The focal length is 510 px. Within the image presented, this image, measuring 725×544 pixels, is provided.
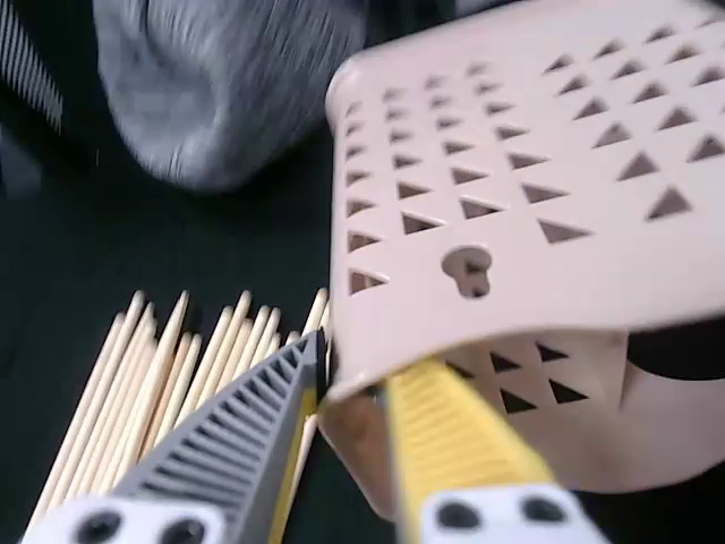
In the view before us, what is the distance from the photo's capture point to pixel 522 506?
7.7 centimetres

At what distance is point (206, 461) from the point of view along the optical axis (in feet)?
0.29

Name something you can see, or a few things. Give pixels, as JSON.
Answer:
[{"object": "tipped beige perforated plastic basket", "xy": [510, 204]}]

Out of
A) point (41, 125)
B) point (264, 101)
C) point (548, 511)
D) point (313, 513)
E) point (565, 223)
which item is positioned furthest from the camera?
point (41, 125)

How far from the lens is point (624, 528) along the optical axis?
0.15 meters

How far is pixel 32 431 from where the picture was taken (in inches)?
9.56

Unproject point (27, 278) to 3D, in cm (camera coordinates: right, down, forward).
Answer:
(-21.5, 0.4, 33.1)

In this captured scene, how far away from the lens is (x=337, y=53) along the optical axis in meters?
0.31

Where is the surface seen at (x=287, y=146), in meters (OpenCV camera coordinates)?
(-0.043, -0.073, 0.298)

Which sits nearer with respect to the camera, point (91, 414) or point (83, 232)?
point (91, 414)

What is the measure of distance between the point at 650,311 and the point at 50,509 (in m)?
0.23

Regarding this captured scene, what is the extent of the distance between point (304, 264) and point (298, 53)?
0.386 feet

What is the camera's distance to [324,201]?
0.29m

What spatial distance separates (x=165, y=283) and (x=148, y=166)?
0.250 feet

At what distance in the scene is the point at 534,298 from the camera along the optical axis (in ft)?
0.37

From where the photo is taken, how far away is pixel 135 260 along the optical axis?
307mm

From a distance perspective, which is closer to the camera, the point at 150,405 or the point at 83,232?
the point at 150,405
